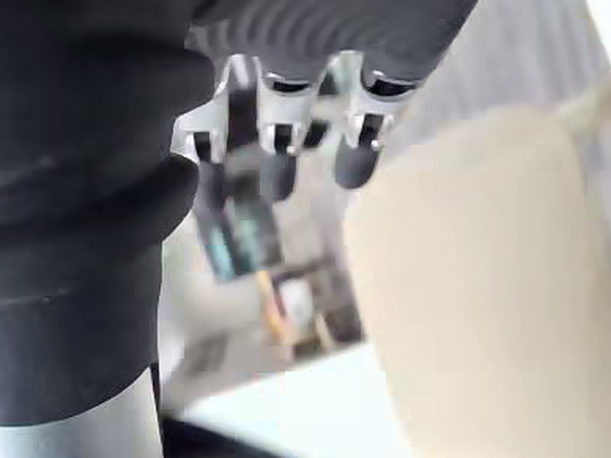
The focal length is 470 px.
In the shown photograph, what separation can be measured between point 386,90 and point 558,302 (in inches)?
12.65

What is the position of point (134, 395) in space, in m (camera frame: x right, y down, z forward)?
(-0.026, 0.026, 0.070)

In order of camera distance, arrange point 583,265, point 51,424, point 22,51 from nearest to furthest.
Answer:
1. point 22,51
2. point 51,424
3. point 583,265

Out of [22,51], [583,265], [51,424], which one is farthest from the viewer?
[583,265]

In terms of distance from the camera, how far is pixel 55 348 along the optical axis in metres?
0.06

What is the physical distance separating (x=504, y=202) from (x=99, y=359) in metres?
0.38

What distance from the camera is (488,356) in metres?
0.41

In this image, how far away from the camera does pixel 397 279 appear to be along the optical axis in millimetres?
431

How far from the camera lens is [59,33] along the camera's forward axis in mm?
44

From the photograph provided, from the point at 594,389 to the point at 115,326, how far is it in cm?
42.1

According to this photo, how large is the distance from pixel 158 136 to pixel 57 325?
1.06 inches

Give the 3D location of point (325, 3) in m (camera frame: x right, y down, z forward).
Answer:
(0.003, -0.039, 0.087)

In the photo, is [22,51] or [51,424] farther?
[51,424]

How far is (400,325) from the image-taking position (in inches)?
17.22

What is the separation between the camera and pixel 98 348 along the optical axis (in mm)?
62

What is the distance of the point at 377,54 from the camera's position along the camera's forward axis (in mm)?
111

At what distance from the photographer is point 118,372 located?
0.07 meters

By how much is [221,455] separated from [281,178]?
0.09 m

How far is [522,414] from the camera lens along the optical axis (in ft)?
1.31

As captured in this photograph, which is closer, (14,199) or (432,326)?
(14,199)

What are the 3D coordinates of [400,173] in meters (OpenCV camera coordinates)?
(0.079, -0.046, 0.411)

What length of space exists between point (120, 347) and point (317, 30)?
0.228 ft

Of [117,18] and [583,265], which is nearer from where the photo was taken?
[117,18]
